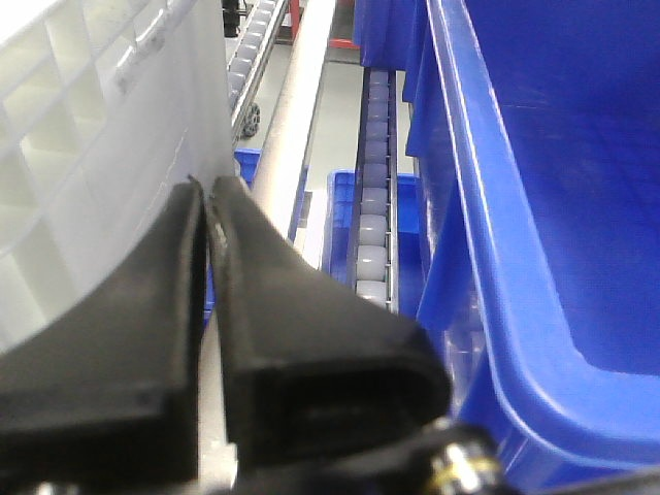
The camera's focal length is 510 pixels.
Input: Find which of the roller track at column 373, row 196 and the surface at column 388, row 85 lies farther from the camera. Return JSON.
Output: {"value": "surface at column 388, row 85"}
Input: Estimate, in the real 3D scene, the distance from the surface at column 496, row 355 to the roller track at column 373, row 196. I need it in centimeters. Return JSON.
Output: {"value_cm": 34.3}
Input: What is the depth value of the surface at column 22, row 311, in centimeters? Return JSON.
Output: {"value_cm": 16.8}
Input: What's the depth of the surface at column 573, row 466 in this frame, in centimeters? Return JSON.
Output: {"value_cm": 12.9}
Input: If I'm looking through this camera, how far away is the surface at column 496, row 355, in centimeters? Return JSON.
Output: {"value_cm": 14.2}
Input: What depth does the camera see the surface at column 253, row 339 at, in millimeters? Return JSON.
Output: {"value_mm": 62}
